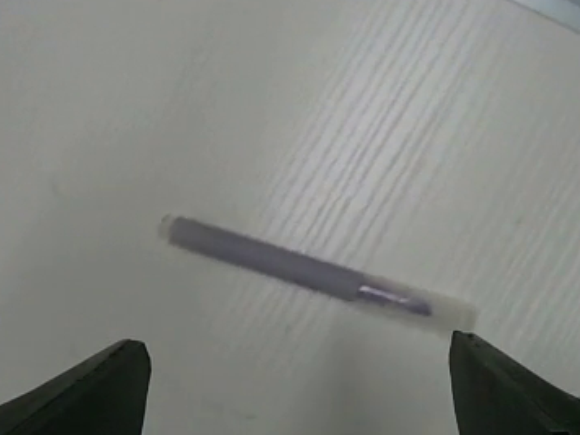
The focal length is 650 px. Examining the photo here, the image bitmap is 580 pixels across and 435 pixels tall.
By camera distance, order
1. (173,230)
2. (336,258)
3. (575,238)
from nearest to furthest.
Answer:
(575,238) < (336,258) < (173,230)

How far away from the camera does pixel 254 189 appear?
0.253 m

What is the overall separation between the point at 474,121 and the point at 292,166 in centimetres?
6.9

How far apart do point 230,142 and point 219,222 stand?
3.2 centimetres

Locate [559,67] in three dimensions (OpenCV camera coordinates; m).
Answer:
(0.094, -0.052, 0.224)

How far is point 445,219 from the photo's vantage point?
230mm

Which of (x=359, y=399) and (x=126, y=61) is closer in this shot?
(x=359, y=399)

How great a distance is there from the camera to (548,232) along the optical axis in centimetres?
21.9

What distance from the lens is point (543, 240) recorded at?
219 mm

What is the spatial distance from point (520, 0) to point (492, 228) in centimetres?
8.5

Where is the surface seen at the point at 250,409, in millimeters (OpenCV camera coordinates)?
(-15, 74, 243)

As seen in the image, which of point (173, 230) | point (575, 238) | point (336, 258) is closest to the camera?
point (575, 238)

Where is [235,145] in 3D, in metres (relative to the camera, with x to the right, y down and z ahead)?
(-0.021, -0.028, 0.258)

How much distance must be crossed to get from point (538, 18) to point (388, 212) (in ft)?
0.283

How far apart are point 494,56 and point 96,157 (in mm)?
164

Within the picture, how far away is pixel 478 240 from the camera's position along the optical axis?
225 millimetres

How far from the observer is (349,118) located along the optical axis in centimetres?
24.5

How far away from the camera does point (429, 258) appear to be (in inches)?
9.04

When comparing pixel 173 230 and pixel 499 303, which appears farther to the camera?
pixel 173 230

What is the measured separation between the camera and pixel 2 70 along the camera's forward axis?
0.296m

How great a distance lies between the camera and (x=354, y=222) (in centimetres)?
24.0

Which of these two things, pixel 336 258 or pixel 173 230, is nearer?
pixel 336 258

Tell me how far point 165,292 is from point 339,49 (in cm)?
11.7
